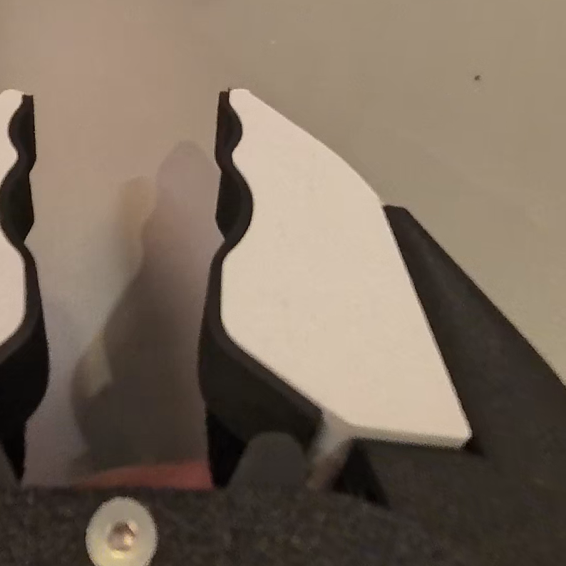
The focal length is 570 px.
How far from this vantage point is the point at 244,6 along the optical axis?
0.596 ft

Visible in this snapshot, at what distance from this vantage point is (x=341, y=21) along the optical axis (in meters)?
0.181

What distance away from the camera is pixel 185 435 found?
0.516 ft

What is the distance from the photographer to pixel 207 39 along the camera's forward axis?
17.9 cm

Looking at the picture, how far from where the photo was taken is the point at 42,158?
170 mm

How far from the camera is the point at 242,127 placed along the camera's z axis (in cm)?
11.0

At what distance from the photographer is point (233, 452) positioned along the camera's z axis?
0.157 metres

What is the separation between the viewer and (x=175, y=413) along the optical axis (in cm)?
15.8

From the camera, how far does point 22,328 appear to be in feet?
0.227
